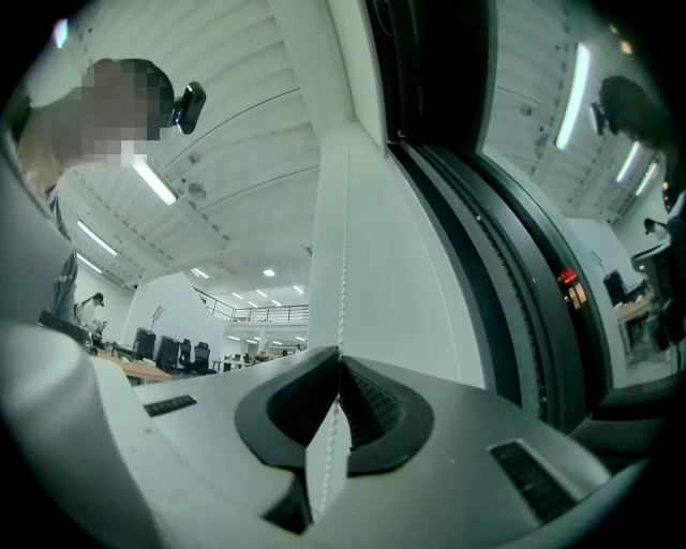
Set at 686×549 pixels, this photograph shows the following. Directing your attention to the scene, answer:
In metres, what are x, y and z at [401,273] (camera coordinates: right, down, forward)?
(0.100, 0.001, 0.250)

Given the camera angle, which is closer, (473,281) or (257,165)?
(473,281)

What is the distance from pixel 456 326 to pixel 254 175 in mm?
1787

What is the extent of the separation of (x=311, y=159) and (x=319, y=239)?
130.7cm

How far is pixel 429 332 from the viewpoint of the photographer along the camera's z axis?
0.20 m

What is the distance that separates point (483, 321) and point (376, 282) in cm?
16.1

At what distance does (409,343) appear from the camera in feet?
0.66

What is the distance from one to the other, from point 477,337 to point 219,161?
6.386 ft

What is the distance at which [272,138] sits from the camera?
3.403ft

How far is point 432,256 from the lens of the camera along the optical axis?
0.815 feet

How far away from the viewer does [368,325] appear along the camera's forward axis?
22.9 centimetres

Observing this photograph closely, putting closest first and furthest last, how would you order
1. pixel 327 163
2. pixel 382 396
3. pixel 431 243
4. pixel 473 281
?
pixel 382 396 < pixel 473 281 < pixel 431 243 < pixel 327 163

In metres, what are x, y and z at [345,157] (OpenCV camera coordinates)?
(0.024, -0.420, 0.511)

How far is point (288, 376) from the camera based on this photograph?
0.07 metres

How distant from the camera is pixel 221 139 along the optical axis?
94.5 cm

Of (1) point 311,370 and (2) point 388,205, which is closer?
(1) point 311,370

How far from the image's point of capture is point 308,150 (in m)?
1.16
